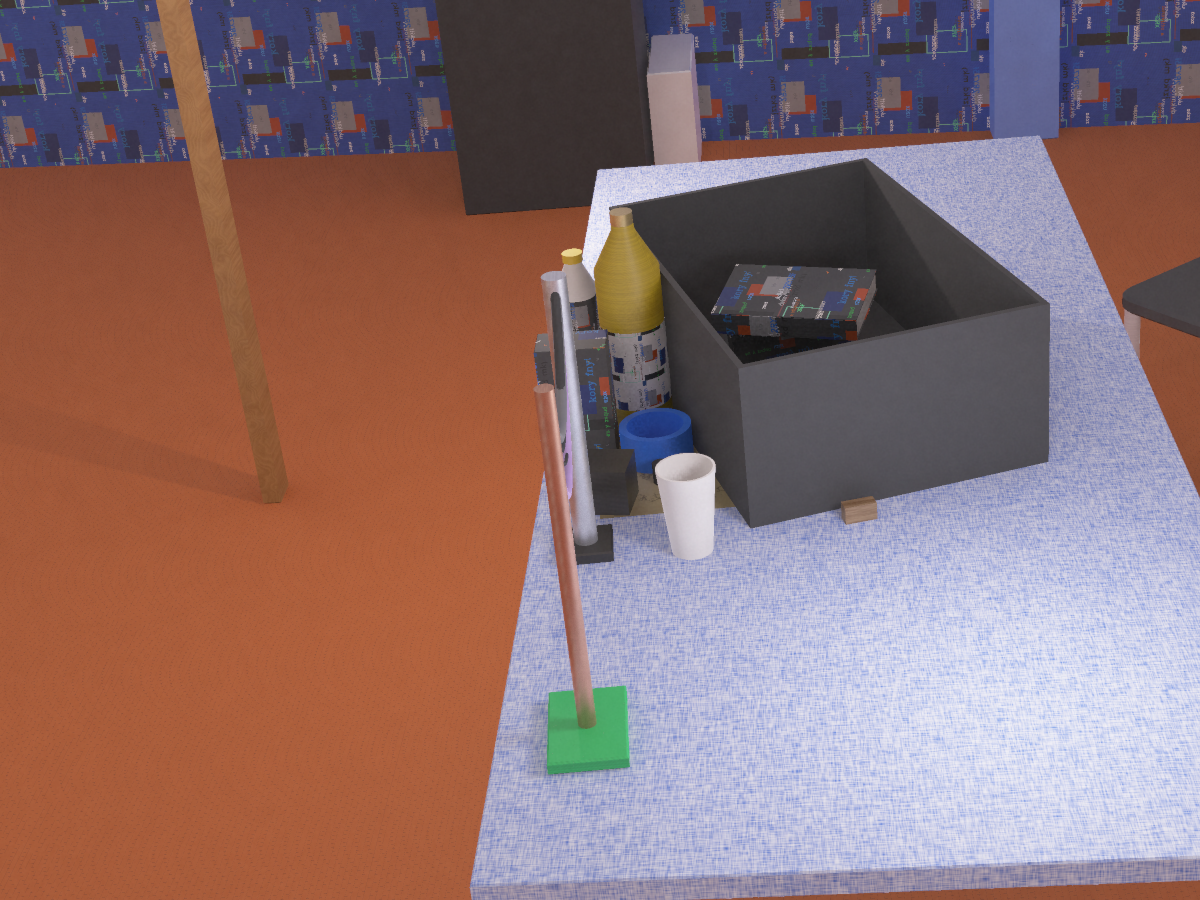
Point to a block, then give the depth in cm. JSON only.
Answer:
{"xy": [859, 510], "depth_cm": 231.8}

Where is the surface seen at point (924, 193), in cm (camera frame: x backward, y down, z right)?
(-327.8, -44.4, 56.2)

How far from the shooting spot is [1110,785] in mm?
1839

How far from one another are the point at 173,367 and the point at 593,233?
1.706 meters

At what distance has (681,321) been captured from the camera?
2.466 meters

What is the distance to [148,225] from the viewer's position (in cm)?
554.4

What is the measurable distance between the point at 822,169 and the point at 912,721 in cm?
109.6

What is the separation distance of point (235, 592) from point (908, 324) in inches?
59.77

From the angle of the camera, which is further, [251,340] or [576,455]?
[251,340]

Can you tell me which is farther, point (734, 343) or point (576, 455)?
point (734, 343)

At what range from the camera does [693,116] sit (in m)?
5.281

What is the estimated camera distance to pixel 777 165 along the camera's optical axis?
136.95 inches

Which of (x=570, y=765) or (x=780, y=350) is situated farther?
(x=780, y=350)

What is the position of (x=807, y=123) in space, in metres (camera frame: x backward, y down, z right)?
(-5.609, -0.967, 0.615)

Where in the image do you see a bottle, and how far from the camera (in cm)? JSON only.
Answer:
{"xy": [633, 318], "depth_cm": 250.2}

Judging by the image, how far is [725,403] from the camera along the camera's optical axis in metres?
2.330

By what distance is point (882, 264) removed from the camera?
9.284ft

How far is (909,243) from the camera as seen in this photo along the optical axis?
270.3cm

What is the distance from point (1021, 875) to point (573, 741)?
1.563ft
